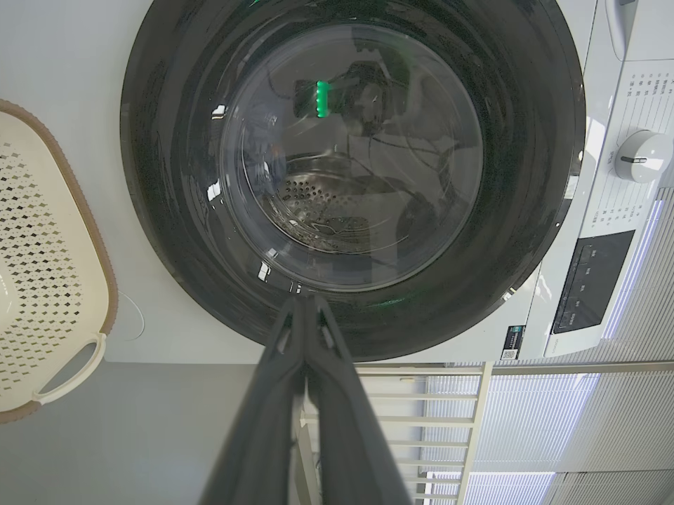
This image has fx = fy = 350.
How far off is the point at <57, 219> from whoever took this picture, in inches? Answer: Approximately 14.9 in.
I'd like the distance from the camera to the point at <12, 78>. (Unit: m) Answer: Approximately 0.326 m.
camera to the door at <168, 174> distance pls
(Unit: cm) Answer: Approximately 33.8 cm.
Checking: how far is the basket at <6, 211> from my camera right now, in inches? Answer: Approximately 14.3 in.
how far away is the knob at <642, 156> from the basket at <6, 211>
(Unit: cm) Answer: Approximately 68.1 cm.
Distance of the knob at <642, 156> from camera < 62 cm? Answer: Yes.
